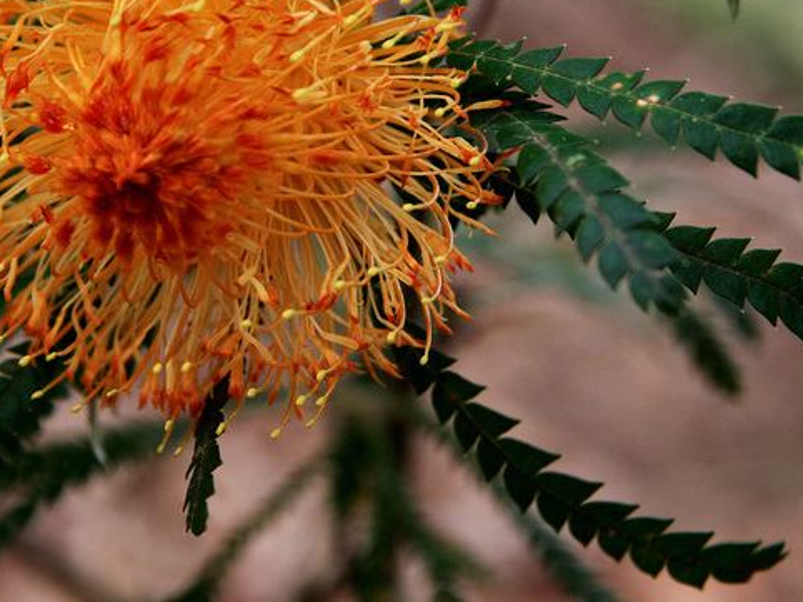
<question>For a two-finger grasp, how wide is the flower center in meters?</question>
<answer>0.018 m</answer>
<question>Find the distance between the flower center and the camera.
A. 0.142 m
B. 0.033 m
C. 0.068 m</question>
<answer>A</answer>
